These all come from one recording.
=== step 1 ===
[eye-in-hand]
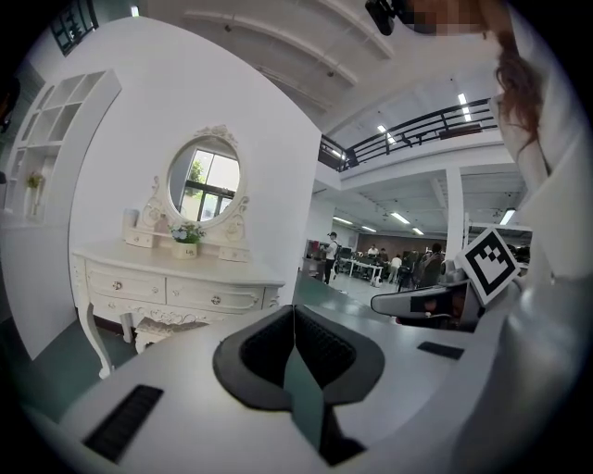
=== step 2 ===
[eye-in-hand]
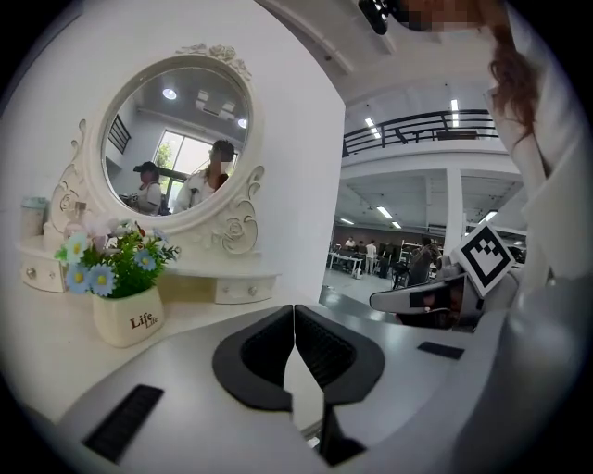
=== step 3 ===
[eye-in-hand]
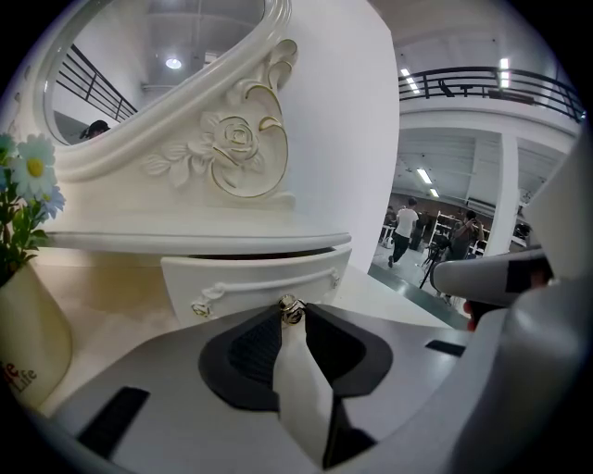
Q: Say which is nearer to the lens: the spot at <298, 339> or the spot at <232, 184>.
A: The spot at <298, 339> is nearer the lens.
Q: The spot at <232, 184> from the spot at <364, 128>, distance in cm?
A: Around 39.0cm, point to point.
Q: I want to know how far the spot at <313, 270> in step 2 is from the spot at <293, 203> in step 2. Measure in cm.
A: Just about 36.4cm.
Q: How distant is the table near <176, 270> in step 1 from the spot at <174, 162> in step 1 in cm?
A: Roughly 71.0cm.
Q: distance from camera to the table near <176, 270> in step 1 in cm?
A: The camera is 41.6cm from the table near <176, 270> in step 1.
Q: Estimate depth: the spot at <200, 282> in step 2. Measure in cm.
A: Roughly 33.3cm from the viewpoint.
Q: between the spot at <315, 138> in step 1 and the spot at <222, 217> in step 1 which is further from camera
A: Farther: the spot at <315, 138> in step 1
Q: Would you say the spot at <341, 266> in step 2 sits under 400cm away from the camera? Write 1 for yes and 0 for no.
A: 0
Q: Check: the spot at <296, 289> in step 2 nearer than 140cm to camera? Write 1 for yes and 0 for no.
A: 1
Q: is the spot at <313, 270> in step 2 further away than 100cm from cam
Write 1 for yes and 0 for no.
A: 0
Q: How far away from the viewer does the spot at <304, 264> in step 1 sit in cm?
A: 413.8cm, roughly.
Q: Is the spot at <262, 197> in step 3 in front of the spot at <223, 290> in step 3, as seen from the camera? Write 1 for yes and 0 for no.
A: 0
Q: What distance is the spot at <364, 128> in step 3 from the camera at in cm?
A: 31.1cm.
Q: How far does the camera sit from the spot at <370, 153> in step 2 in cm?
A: That's 237.4cm.
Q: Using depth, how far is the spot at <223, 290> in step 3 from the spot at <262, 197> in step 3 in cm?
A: Straight line: 15.1cm.
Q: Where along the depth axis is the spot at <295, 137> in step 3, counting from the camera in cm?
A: Close to 23.4cm.
